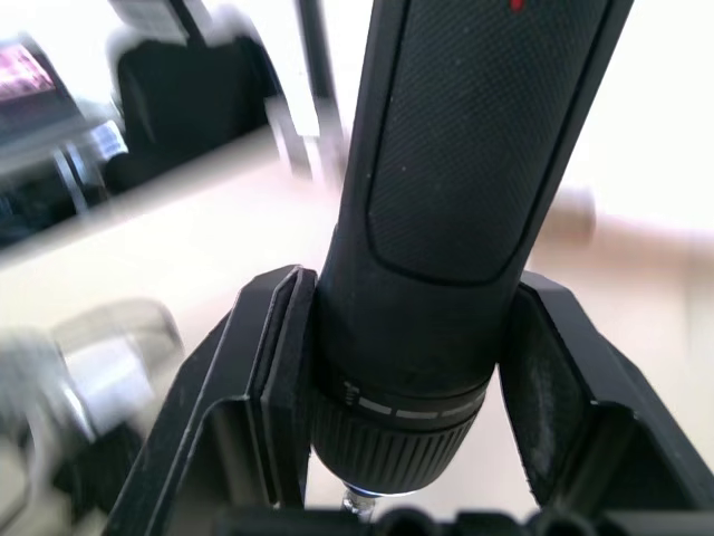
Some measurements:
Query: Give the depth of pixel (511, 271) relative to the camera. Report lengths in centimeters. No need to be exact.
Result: 7cm
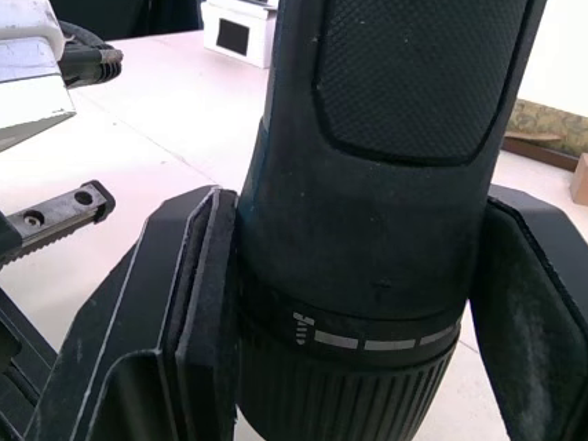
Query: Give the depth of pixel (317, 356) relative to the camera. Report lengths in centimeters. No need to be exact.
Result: 9cm
